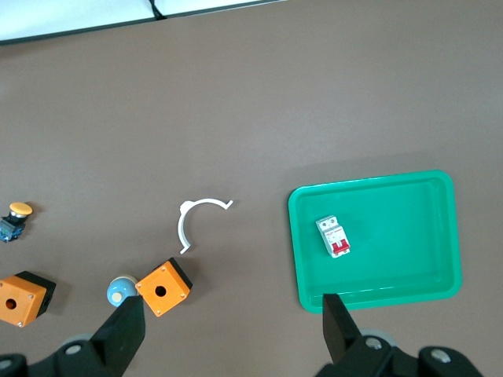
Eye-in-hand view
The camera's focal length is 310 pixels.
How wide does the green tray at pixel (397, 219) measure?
33.2 cm
